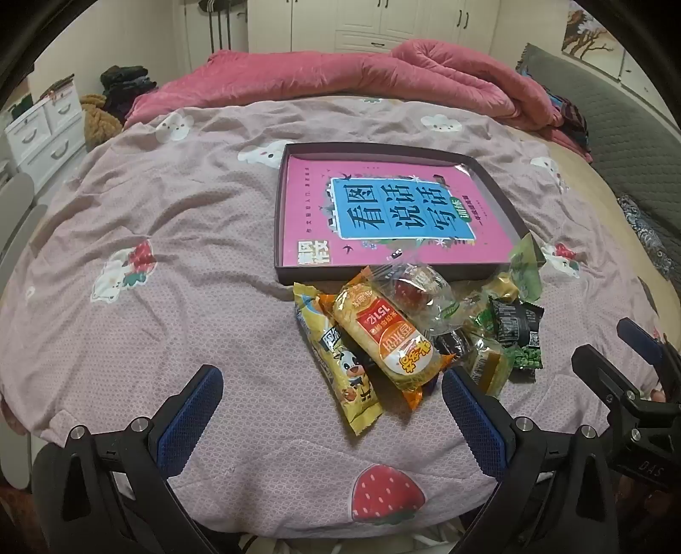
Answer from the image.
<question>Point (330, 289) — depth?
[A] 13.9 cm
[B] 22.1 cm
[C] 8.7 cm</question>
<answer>[B]</answer>
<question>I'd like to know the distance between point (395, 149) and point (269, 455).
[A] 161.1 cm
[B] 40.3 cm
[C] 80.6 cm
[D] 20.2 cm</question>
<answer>[B]</answer>
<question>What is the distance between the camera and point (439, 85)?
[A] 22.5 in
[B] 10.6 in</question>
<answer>[A]</answer>
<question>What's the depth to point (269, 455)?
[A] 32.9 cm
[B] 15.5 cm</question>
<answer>[B]</answer>
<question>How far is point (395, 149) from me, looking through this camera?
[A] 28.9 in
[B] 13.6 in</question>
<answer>[B]</answer>
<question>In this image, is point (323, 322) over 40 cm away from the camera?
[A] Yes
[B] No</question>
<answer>[B]</answer>
